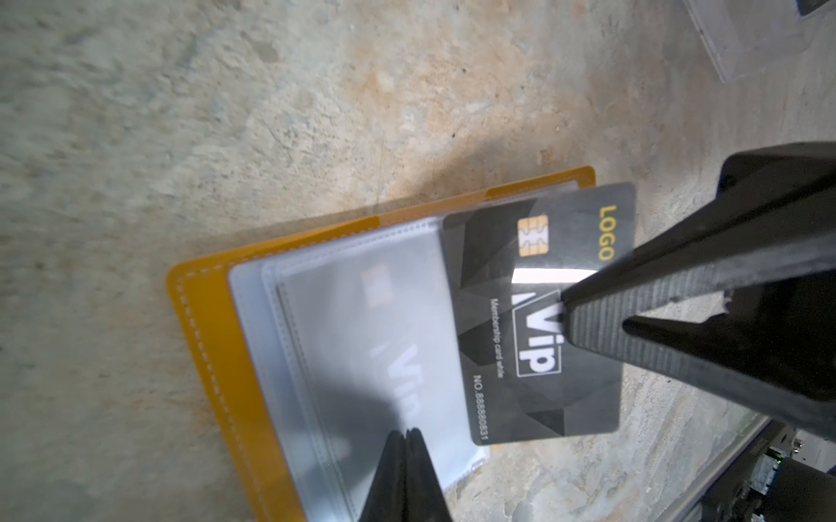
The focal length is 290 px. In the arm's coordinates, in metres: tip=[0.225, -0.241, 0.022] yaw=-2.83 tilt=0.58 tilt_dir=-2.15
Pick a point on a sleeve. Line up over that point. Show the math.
Sleeve: pixel (402, 374)
Spot straight below the gripper: (398, 428)
Gap right in the picture ≈ 0.000 m
Gap up in the picture ≈ 0.018 m
Picture right, in the arm's axes = (cos(yaw), sin(yaw)) = (cos(-2.83), sin(-2.83)) = (-0.952, -0.307)
Picture up, in the arm's axes = (-sin(yaw), cos(yaw)) = (0.307, -0.952)
Move = gap right × picture right + gap up × picture up = 0.000 × (-0.952, -0.307) + 0.018 × (0.307, -0.952) = (0.006, -0.017) m
Goal = tip + move = (0.225, -0.241) + (0.006, -0.017) = (0.231, -0.258) m
Length of the move = √(0.006² + (-0.017)²) = 0.018 m
Lined up to begin with (within 0.02 m)? 0.018 < 0.02, so yes
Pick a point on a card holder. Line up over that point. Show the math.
Card holder: pixel (203, 325)
Spot straight below the gripper: (398, 428)
Gap right in the picture ≈ -0.054 m
Gap up in the picture ≈ 0.041 m
Picture right, in the arm's axes = (cos(yaw), sin(yaw)) = (cos(-2.83), sin(-2.83)) = (-0.952, -0.307)
Picture up, in the arm's axes = (-sin(yaw), cos(yaw)) = (0.307, -0.952)
Move = gap right × picture right + gap up × picture up = -0.054 × (-0.952, -0.307) + 0.041 × (0.307, -0.952) = (0.064, -0.022) m
Goal = tip + move = (0.225, -0.241) + (0.064, -0.022) = (0.289, -0.263) m
Length of the move = √(0.064² + (-0.022)²) = 0.068 m
Lined up to begin with (within 0.02 m)? 0.068 ≥ 0.02, so no
